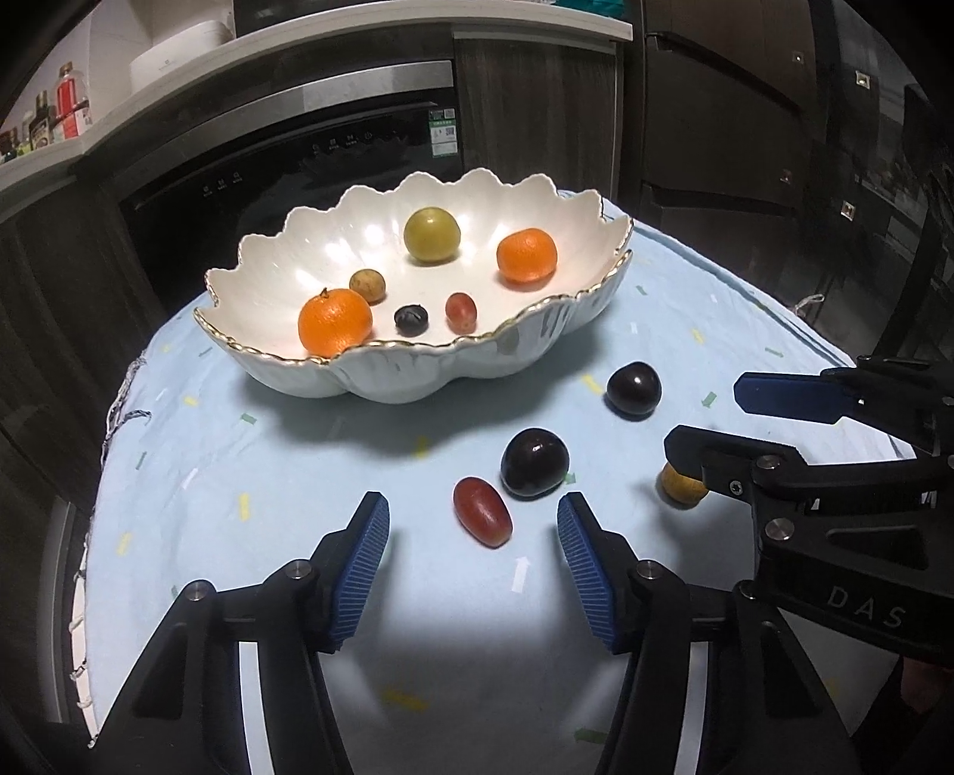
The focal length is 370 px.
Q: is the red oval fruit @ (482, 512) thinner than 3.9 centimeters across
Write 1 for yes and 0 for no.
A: 1
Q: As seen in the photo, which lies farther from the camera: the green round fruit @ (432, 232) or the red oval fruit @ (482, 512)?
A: The green round fruit
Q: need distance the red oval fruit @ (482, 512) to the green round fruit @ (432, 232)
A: Around 0.223 meters
